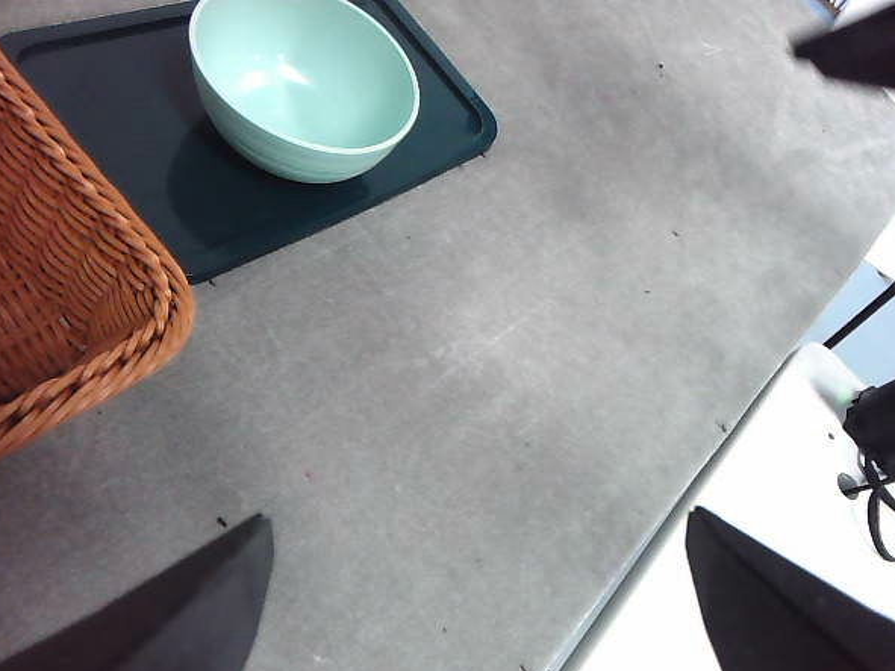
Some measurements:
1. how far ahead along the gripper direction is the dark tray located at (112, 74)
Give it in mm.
Around 302mm
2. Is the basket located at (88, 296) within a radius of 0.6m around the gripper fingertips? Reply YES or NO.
YES
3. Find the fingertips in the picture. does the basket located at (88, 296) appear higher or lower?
Higher
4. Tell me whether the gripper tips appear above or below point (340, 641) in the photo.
Above
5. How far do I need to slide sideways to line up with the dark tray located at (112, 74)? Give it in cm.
Left 20.2cm
